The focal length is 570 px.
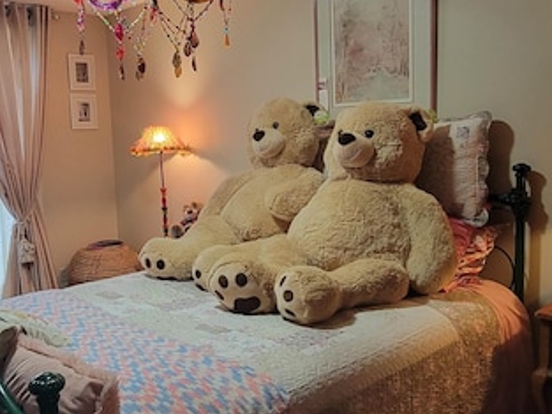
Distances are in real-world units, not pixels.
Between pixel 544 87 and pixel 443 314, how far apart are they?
1079 millimetres

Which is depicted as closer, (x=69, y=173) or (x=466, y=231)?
(x=466, y=231)

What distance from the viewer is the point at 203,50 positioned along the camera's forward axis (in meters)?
3.89

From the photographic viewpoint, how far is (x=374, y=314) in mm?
2160

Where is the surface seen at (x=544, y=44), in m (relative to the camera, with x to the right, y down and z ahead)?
(1.08, -0.67, 2.51)

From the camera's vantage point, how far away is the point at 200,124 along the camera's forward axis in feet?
13.1

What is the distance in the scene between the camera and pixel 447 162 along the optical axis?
8.62ft

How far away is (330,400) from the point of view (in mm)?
1666

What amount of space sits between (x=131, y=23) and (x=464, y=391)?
3465mm

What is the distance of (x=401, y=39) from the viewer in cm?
291

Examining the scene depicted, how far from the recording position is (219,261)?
2.36 meters

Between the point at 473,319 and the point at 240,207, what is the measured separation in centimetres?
119

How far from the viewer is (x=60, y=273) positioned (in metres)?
4.48

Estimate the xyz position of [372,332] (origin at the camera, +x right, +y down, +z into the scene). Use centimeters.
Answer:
(31, 42, 198)

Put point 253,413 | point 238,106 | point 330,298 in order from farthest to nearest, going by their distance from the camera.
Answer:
point 238,106 > point 330,298 > point 253,413

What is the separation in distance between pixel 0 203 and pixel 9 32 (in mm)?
1268

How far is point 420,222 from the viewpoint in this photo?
93.9 inches

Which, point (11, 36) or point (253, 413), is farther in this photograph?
point (11, 36)

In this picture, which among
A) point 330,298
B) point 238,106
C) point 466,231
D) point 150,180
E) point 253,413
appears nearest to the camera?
point 253,413

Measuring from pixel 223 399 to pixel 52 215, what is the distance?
336cm

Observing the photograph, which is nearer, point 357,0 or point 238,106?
point 357,0

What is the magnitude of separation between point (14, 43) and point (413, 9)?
111 inches

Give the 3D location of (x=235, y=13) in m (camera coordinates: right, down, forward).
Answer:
(-0.27, -1.25, 3.65)
